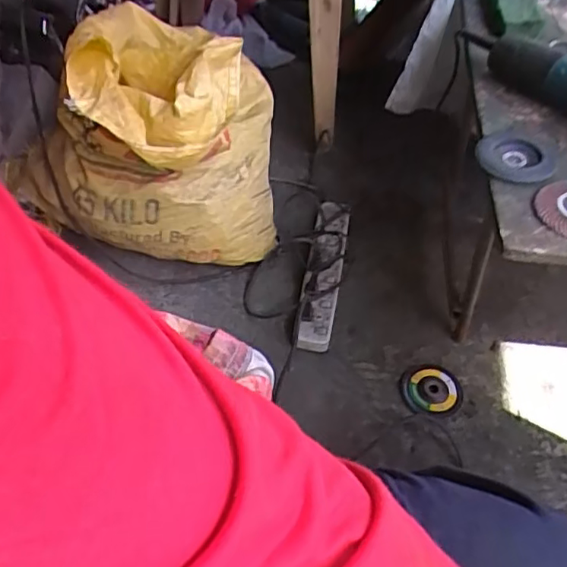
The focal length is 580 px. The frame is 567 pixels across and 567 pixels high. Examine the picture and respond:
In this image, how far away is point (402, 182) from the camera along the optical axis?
49.11 inches

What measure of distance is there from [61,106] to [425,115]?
0.690m

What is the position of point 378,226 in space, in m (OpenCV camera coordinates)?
(0.191, -0.114, 1.181)

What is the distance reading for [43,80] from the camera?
139.4 centimetres

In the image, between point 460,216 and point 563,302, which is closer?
point 563,302

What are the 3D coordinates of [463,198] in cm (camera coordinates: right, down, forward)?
(38.6, -18.2, 126.8)

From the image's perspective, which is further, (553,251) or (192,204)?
(192,204)

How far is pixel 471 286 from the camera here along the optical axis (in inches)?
35.48

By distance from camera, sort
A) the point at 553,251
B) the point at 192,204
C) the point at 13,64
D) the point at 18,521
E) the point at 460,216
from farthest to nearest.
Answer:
1. the point at 13,64
2. the point at 460,216
3. the point at 192,204
4. the point at 553,251
5. the point at 18,521

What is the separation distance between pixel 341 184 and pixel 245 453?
110.7cm

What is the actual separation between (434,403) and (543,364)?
212mm

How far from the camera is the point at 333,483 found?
212 millimetres

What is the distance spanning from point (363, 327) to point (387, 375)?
0.334 feet

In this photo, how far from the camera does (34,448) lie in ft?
0.450

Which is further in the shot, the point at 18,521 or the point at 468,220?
the point at 468,220

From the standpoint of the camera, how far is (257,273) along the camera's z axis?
1089mm

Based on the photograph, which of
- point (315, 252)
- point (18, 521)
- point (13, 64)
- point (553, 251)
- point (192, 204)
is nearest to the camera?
point (18, 521)

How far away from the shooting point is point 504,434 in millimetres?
906

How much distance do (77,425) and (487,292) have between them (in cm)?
102.4

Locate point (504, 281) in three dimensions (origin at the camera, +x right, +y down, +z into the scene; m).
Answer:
(0.408, -0.003, 1.093)

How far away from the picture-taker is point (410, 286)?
1052 mm

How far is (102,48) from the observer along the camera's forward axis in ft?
2.651

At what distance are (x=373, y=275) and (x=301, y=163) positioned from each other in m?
0.354
